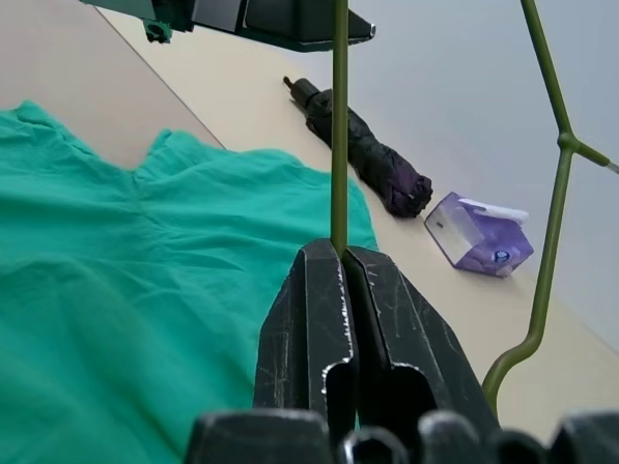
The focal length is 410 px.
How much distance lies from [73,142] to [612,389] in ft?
2.157

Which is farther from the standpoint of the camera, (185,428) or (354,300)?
(185,428)

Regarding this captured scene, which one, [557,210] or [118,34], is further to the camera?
[118,34]

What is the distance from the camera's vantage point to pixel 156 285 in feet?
0.852

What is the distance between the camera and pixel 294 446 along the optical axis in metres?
0.044

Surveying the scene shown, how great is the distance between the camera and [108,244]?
0.902 feet

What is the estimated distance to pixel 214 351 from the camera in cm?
23.7

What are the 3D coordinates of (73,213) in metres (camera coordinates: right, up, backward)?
(-0.159, 0.012, -0.276)

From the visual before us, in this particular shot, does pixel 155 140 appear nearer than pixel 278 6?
No

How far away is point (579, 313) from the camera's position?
23.82 inches

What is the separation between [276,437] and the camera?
0.045 m

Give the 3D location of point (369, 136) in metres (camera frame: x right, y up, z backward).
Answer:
(0.085, 0.135, -0.575)

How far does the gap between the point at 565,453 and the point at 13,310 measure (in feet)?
0.786

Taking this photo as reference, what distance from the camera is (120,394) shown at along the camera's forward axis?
197 millimetres

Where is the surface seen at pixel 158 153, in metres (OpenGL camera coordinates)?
(-0.134, 0.070, -0.366)

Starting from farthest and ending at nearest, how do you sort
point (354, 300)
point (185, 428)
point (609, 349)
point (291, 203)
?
point (609, 349) → point (291, 203) → point (185, 428) → point (354, 300)

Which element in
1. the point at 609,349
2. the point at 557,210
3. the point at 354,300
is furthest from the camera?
the point at 609,349

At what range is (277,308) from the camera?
72 millimetres

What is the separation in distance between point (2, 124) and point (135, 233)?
0.447ft

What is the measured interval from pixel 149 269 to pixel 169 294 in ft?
0.084

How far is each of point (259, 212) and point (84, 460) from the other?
24.6 cm

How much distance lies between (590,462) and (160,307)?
0.236 m

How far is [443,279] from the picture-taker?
0.513m
